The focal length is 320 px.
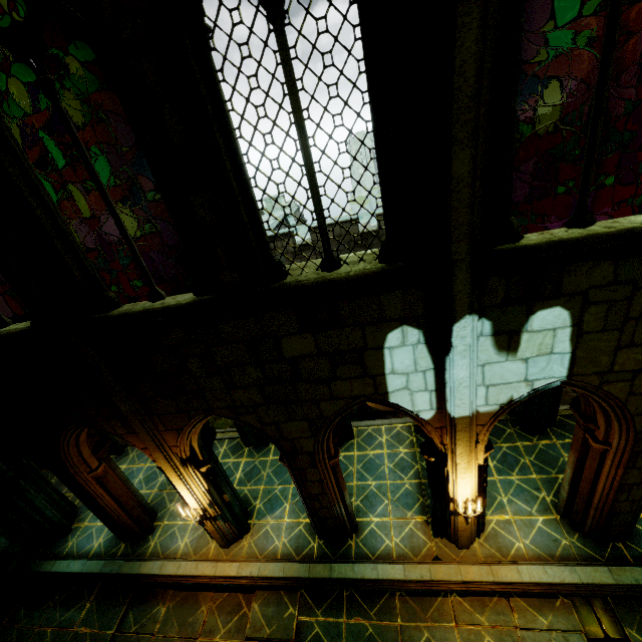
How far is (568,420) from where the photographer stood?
9.50 meters

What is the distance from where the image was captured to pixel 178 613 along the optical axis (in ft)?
25.5

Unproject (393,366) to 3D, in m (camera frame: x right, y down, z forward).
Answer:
(1.15, 0.72, 5.07)

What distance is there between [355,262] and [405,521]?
23.2 feet

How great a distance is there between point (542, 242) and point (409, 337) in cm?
200

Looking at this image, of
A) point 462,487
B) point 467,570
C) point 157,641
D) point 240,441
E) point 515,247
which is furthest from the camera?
point 240,441

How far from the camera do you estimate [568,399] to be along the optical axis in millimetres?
18828

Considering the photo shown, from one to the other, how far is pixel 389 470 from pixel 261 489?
12.9ft

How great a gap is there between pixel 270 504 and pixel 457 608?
16.8 feet

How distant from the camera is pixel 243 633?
7.19 metres

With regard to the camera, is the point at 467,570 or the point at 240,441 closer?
the point at 467,570

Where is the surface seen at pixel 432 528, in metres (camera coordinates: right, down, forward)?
(2.70, 5.00, 7.75)

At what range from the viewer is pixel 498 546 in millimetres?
7258

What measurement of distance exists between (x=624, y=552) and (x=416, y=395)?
6.09m

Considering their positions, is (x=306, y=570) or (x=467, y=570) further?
(x=306, y=570)

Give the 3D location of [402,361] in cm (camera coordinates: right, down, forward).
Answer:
(127, 63, 500)

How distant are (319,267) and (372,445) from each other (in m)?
7.56

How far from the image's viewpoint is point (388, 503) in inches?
339

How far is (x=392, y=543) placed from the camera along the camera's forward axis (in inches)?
306

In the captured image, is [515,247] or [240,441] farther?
[240,441]

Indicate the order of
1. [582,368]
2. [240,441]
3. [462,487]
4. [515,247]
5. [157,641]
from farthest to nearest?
[240,441]
[157,641]
[462,487]
[582,368]
[515,247]

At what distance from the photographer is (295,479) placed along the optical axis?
7004mm

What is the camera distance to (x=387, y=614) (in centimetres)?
687
